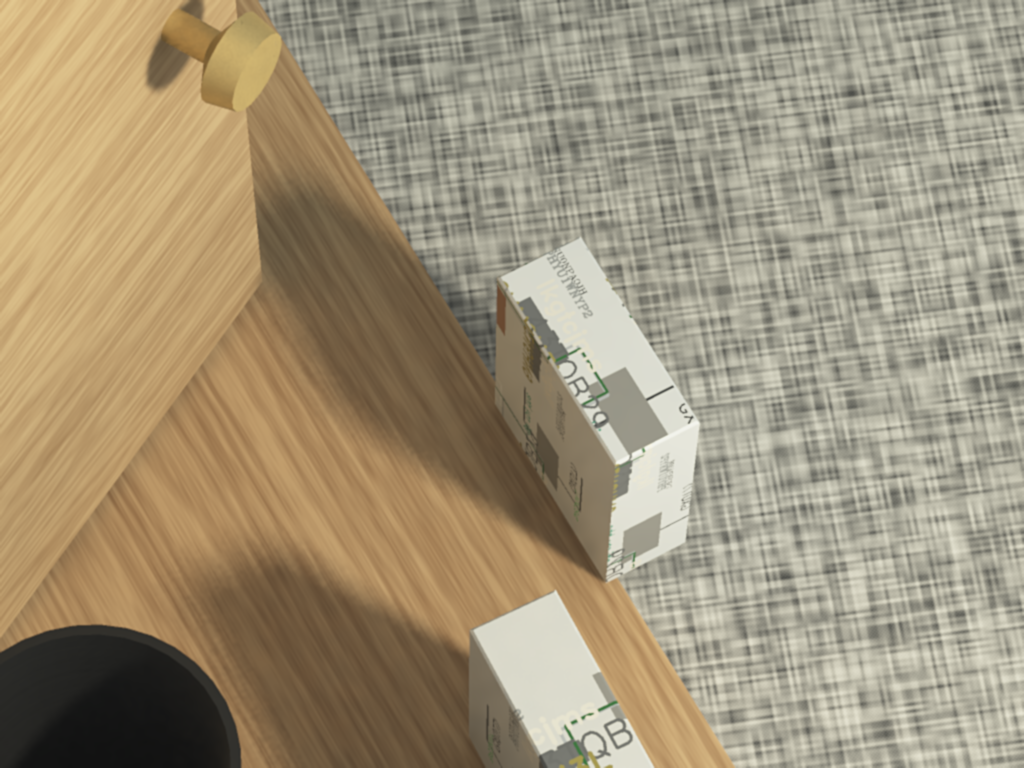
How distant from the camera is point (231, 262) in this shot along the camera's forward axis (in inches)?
50.42

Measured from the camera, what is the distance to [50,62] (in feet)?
3.485

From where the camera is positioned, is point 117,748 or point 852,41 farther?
point 852,41

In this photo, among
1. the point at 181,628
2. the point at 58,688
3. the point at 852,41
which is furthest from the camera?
the point at 852,41

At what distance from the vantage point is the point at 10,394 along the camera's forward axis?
3.813 feet

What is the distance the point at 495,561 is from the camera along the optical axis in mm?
1281

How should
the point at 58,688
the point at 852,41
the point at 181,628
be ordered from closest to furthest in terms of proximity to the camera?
1. the point at 58,688
2. the point at 181,628
3. the point at 852,41

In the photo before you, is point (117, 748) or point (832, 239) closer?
point (117, 748)

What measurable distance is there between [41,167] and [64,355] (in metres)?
0.104

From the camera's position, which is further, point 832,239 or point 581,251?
point 832,239

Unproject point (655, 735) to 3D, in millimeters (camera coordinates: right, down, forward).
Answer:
(43, 106, 1257)

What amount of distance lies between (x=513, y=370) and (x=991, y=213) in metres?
0.180

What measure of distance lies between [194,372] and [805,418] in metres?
0.193

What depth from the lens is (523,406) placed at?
4.167 feet

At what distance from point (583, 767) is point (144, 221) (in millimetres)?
200

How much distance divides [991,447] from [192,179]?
0.273 meters

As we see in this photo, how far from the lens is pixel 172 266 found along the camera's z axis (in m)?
1.232

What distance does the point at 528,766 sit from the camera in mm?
1183

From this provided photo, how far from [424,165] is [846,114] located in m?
0.139

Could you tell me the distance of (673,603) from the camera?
1.278 metres

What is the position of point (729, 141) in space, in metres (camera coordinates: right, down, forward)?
(0.071, -0.079, 1.349)

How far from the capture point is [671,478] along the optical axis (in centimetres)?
123.1

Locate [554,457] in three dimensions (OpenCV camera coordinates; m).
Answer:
(0.013, 0.022, 1.264)
